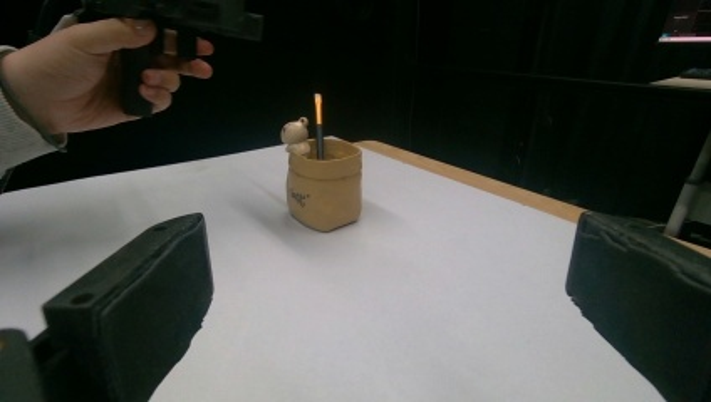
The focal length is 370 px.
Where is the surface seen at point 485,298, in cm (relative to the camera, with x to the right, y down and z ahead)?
(10.1, 7.6, 28.1)

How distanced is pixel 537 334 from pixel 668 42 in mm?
1723

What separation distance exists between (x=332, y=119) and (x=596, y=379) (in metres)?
1.042

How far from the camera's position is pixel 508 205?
0.442m

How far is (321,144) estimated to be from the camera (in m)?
0.382

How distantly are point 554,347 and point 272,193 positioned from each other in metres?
0.339

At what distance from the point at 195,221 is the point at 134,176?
1.629 ft

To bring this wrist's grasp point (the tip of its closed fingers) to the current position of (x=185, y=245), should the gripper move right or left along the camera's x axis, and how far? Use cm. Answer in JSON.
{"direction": "left", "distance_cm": 4.5}

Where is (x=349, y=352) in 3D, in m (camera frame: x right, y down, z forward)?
(-0.003, 0.096, 0.230)

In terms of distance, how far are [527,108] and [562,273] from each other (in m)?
1.337

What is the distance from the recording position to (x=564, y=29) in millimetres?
1603

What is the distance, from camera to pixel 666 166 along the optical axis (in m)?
1.654

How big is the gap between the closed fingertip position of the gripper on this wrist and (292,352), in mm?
154

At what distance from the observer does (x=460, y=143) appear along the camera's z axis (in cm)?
164.3

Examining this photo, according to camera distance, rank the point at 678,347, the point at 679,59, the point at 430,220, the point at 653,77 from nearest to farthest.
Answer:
the point at 678,347 < the point at 430,220 < the point at 679,59 < the point at 653,77

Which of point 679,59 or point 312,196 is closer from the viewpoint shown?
point 312,196

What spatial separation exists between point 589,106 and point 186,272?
6.974 ft

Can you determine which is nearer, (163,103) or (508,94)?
(163,103)

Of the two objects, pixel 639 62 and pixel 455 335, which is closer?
pixel 455 335

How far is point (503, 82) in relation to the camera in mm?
1207

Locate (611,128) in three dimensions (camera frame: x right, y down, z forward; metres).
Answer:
(1.237, -0.351, 1.746)

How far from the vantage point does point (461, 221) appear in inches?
15.71

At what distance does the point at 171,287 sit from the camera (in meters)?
0.071

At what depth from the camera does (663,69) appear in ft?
4.708

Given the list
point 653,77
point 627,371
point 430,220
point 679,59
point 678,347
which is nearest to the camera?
point 678,347

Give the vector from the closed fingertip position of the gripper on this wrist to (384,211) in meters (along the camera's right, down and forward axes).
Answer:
(0.025, 0.006, 0.306)

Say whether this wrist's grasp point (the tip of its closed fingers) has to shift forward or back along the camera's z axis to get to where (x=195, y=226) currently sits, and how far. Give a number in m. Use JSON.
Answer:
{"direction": "back", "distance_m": 0.031}
